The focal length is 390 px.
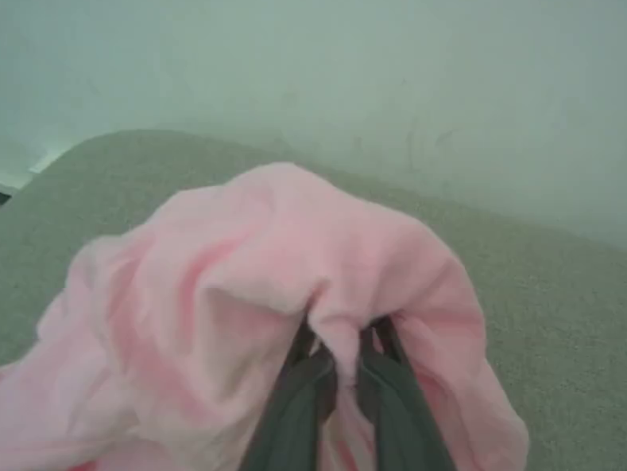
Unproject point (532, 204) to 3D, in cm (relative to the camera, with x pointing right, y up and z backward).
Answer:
(25.7, 3.7, -43.9)

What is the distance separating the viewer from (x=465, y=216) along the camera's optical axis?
328 mm

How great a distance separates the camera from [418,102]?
1.328 ft

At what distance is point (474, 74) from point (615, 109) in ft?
0.440

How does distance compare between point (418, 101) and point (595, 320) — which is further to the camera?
point (418, 101)

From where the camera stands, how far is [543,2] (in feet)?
0.985

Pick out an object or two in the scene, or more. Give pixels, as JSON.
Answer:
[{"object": "garment", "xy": [237, 289]}]

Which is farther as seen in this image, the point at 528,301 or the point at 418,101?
the point at 418,101

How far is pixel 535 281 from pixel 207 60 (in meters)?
0.415

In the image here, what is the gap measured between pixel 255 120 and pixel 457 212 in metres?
0.289

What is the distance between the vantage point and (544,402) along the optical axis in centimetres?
21.0

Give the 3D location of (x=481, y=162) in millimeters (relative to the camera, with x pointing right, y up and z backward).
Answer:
(188, 82, -426)

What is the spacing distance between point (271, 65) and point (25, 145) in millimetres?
547

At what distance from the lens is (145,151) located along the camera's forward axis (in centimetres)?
35.9

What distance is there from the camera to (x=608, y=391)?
21.8 cm

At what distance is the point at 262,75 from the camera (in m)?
0.454

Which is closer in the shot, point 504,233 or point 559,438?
point 559,438

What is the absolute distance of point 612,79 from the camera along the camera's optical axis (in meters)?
0.317
